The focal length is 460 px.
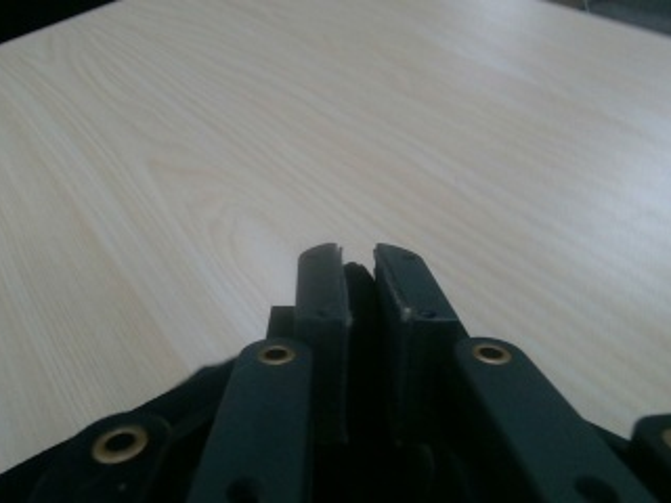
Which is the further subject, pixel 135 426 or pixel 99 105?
pixel 99 105

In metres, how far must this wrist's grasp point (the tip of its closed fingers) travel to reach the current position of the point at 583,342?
0.140

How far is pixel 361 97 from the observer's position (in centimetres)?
32.8

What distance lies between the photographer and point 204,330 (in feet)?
0.707

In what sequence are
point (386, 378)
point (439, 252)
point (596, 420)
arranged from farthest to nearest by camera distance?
point (439, 252), point (596, 420), point (386, 378)

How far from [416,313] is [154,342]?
168mm

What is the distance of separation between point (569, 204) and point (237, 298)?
18.4cm

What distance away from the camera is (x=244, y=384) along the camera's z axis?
2.71 inches

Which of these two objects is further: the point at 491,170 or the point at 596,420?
the point at 491,170

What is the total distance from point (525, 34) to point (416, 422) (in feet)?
1.229

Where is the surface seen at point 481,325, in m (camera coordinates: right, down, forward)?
(0.065, 0.033, 0.208)

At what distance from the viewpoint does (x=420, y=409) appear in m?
0.086

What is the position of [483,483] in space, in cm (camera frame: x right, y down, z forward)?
(2.0, 3.2, 6.4)

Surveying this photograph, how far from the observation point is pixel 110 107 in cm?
34.4

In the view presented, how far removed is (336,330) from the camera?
0.268 feet

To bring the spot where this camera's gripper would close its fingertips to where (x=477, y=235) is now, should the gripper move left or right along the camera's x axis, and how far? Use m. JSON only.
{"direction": "right", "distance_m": 0.070}

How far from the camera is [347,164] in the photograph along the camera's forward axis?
28.4 centimetres

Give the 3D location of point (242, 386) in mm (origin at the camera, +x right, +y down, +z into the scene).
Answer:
(-14, 20, 68)

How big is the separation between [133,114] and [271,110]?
4.22 inches

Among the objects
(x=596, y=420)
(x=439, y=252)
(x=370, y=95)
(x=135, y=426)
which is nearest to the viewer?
(x=135, y=426)

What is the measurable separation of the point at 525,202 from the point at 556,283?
5.4 centimetres

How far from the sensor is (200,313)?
22.1 centimetres

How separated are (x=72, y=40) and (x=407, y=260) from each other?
18.17 inches

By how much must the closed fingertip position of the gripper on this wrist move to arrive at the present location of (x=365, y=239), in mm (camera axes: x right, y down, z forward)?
(12, -13, 131)

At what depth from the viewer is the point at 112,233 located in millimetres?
260

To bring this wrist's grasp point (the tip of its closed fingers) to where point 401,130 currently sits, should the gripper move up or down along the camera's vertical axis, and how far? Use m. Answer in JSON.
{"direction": "up", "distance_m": 0.085}
